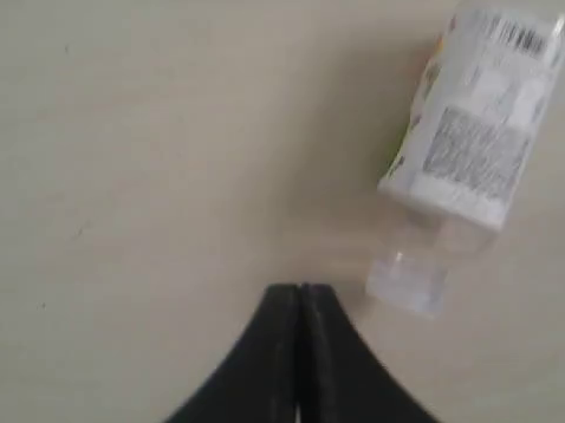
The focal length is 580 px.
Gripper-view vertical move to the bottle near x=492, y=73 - Up
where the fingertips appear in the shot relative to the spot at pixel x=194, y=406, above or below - Above
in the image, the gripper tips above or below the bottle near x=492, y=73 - Below
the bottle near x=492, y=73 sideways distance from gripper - Right 3.7 in
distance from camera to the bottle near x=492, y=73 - 11.4 in
